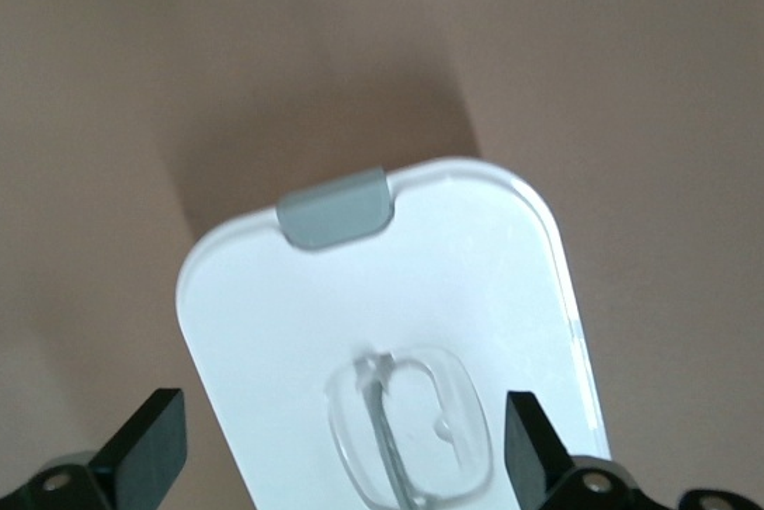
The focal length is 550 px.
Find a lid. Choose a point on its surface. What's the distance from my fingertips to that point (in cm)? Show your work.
Where the fingertips would meet: at (345, 419), depth ≈ 16.4 cm
Lid: at (364, 319), depth ≈ 32.7 cm
Ahead = object depth − fingertip depth = 32.7 − 16.4 = 16.3 cm
Right of the fingertips ≈ 0.1 cm
Down from the fingertips ≈ 0.1 cm
Total distance = √(ahead² + right² + down²) = √(16.3² + 0.1² + 0.1²) = 16.3 cm
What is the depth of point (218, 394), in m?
0.347
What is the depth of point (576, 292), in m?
0.483
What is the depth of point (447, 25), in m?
0.429
